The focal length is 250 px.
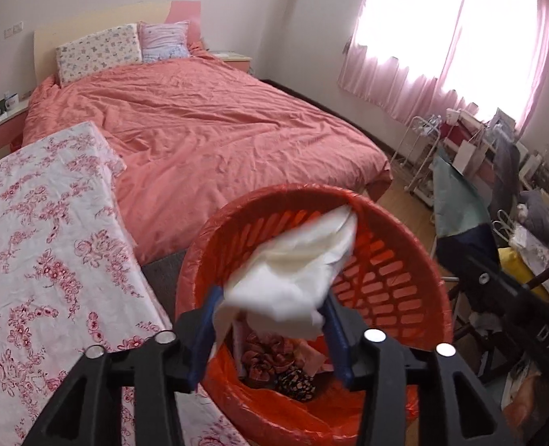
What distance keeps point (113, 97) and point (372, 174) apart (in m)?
1.343

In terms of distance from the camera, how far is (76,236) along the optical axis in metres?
0.170

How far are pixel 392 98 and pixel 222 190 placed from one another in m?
2.008

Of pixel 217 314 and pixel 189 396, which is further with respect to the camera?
pixel 189 396

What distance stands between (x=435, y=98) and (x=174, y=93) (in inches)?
75.87

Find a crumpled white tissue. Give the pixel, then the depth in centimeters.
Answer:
(296, 263), 11.2 centimeters

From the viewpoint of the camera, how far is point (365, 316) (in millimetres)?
339

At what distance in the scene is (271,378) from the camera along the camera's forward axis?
333mm

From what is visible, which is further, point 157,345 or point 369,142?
point 369,142

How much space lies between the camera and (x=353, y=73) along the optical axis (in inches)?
79.31

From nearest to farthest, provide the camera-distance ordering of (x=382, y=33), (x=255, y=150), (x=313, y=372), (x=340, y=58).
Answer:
(x=313, y=372), (x=255, y=150), (x=382, y=33), (x=340, y=58)

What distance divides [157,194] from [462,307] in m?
1.425

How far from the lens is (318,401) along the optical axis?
30.8 cm

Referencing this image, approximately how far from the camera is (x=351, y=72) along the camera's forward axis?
2015 mm

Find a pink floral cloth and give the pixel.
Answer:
(30, 255)

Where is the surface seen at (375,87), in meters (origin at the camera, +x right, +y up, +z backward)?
(0.951, 1.267, -1.944)

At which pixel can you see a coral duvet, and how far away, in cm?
[211, 126], 85.7 cm

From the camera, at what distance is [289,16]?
216.2 cm

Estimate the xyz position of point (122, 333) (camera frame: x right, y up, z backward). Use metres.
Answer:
(-0.102, -0.074, -0.132)

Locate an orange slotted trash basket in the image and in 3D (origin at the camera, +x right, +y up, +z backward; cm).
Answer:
(393, 271), at (15.6, -6.3, -29.7)

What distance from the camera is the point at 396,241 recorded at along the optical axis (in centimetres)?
28.5
